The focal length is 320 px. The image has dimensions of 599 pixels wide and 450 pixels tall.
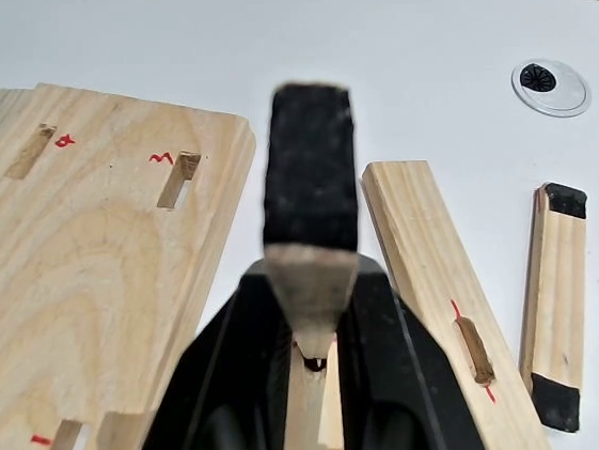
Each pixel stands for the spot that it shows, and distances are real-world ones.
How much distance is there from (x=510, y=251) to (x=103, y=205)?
0.23m

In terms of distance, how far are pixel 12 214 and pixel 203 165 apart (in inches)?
3.92

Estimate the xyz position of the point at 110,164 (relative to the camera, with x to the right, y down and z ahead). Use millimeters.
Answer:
(-104, -33, 186)

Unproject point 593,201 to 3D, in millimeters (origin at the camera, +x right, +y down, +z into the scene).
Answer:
(186, -15, 198)

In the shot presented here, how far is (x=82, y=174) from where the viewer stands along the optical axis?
18.4 centimetres

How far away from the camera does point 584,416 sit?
150 mm

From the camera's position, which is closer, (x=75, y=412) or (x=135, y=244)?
(x=75, y=412)

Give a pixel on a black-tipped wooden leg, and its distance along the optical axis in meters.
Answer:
(310, 166), 0.054 meters

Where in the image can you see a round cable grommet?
(550,87)

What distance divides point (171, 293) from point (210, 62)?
182mm

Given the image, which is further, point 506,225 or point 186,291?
point 506,225

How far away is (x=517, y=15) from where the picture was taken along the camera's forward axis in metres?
0.27

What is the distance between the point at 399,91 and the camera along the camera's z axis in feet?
0.78

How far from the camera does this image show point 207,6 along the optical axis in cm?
27.7

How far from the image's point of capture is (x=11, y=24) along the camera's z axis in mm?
276

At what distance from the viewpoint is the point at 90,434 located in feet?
0.43

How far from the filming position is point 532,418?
13.5 centimetres

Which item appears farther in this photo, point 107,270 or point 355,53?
point 355,53

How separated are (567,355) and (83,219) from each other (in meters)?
0.25
